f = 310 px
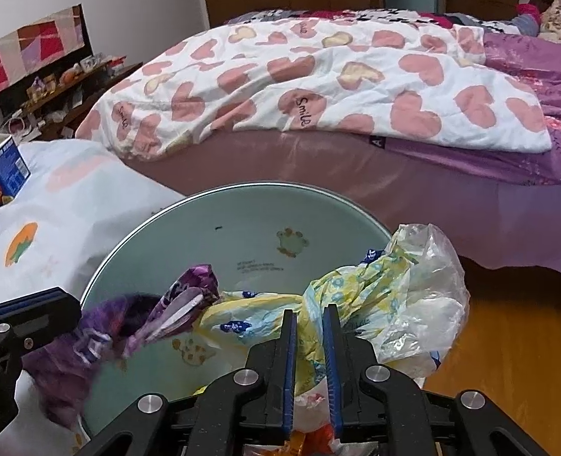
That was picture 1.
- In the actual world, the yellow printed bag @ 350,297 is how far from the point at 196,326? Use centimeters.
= 8.6
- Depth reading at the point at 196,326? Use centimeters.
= 16.0
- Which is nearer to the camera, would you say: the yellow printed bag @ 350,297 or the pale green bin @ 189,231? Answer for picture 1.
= yellow printed bag
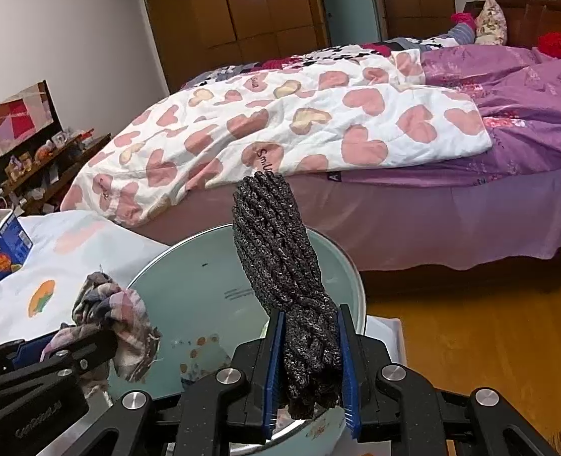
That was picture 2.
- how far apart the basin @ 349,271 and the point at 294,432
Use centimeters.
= 12.1
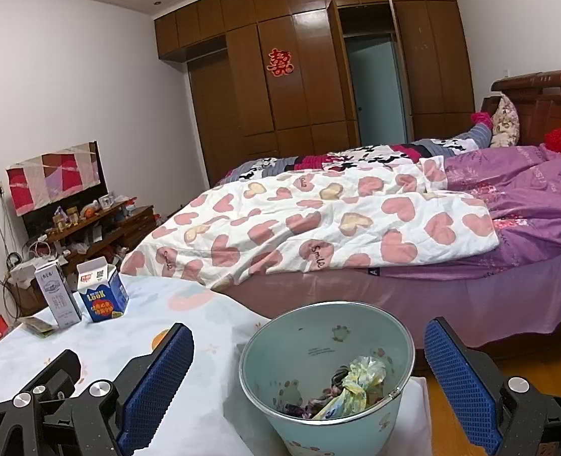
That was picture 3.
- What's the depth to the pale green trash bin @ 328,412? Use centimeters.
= 37.3
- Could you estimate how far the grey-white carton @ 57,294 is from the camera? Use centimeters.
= 49.2
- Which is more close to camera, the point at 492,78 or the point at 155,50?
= point at 492,78
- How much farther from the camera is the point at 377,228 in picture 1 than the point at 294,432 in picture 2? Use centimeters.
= 4.8
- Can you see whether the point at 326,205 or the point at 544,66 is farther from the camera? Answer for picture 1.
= point at 544,66
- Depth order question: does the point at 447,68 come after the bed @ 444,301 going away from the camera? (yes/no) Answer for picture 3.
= yes
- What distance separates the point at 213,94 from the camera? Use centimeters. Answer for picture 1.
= 70.5
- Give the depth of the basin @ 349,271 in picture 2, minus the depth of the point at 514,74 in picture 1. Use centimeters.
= -49.5
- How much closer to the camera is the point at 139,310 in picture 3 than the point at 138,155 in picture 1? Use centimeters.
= 27.2
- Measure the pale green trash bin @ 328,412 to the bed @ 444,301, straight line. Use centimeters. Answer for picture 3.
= 58.5
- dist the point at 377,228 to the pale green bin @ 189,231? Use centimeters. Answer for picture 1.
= 15.0
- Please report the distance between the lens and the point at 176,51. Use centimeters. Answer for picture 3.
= 343.0
